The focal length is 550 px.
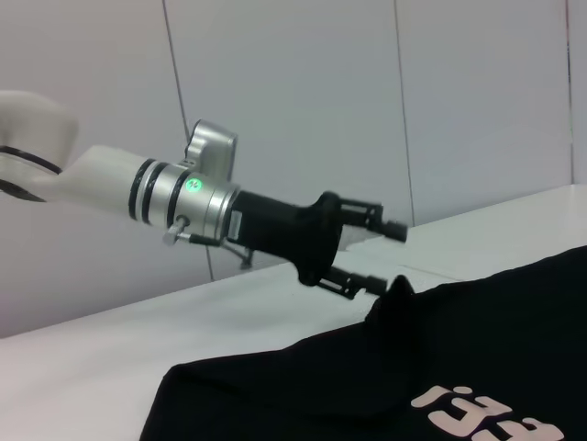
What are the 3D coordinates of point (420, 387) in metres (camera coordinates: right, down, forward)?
(0.095, 0.130, 0.439)

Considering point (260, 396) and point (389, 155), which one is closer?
point (260, 396)

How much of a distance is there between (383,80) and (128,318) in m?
0.585

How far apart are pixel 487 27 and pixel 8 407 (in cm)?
97.3

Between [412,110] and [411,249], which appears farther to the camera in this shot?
[412,110]

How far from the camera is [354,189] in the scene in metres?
0.989

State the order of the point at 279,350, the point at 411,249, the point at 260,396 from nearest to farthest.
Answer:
the point at 260,396
the point at 279,350
the point at 411,249

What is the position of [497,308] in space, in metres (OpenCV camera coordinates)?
(0.204, 0.089, 0.576)

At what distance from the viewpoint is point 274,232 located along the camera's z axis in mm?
525

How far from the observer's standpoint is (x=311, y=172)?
951 millimetres

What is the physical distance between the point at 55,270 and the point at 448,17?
0.786 m

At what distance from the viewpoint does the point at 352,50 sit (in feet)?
3.107

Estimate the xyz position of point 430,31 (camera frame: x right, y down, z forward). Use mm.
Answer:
(235, -339, 1000)

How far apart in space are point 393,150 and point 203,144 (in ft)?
1.658

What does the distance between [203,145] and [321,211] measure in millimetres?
156

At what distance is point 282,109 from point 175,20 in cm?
21.0

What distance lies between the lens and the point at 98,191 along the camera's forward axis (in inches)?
20.92

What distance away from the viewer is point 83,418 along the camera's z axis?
0.467m

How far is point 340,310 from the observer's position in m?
0.635

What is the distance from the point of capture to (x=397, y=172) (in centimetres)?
101.9

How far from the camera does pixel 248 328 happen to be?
61.8cm

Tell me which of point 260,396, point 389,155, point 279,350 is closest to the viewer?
point 260,396
